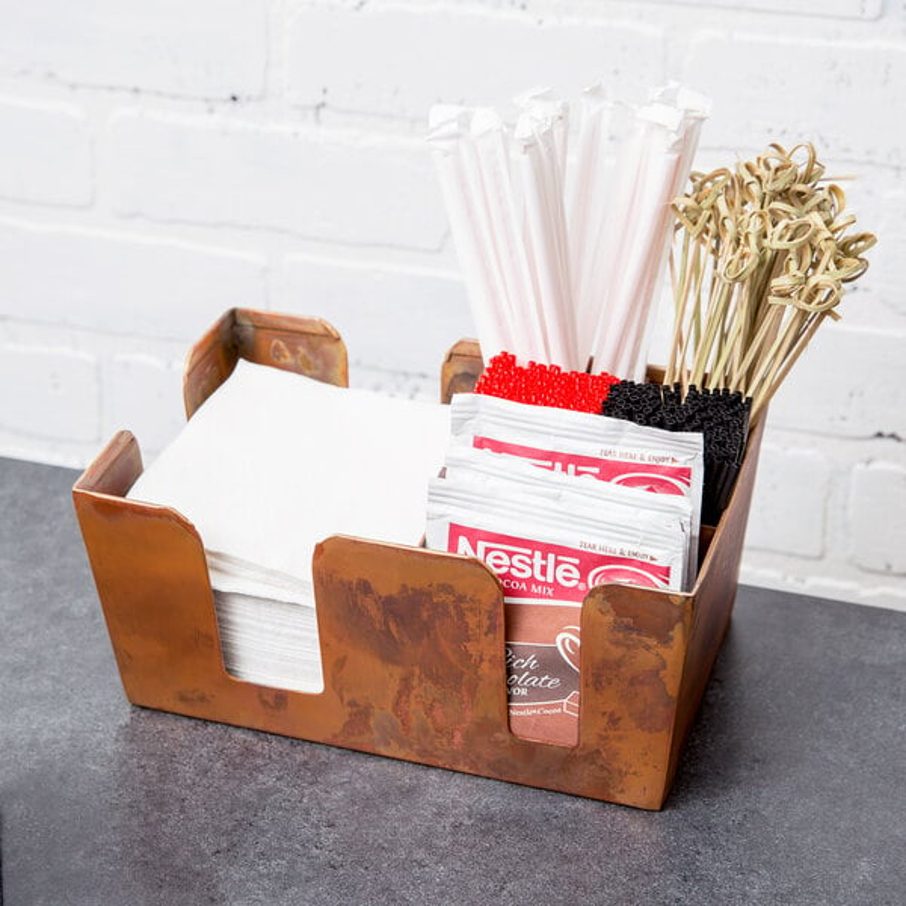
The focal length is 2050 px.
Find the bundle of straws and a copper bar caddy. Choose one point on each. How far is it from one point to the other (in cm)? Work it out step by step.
Bundle of straws: at (565, 221), depth ≈ 83.3 cm
Copper bar caddy: at (405, 618), depth ≈ 79.0 cm
Gap in the image plane ≈ 17.0 cm
Depth gap = 83.3 − 79.0 = 4.3 cm
Distance = √(gap in the image plane² + depth gap²) = √(17.0² + 4.3²) = 17.5 cm
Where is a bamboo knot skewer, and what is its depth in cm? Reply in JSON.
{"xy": [758, 271], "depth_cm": 80.7}
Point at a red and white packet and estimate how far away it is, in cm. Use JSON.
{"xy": [550, 579], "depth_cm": 77.3}
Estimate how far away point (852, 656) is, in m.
0.90
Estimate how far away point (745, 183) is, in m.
0.81
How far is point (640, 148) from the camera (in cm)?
82.2
